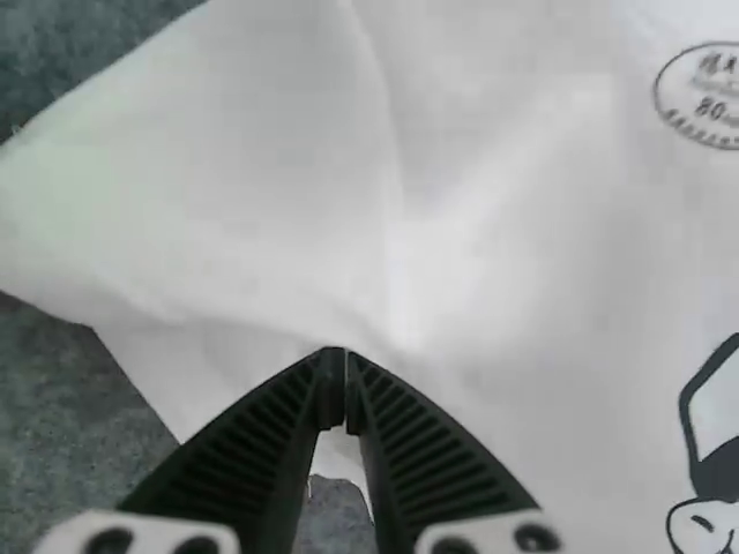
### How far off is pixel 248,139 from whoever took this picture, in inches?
~5.2 inches

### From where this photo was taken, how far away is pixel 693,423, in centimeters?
~16.5 centimeters

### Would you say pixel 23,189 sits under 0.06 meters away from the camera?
no

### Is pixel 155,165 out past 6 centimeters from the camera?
yes

